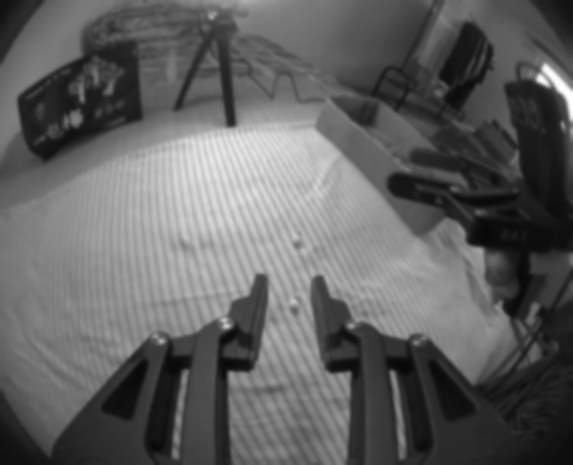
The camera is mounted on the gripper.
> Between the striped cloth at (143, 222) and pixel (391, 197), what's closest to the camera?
The striped cloth at (143, 222)
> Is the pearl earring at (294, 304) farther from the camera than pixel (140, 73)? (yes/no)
No
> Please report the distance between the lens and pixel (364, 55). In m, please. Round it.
1.49 m
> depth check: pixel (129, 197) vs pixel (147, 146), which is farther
Pixel (147, 146)
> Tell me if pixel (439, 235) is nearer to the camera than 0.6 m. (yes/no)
Yes
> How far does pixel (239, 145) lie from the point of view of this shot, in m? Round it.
0.28 m
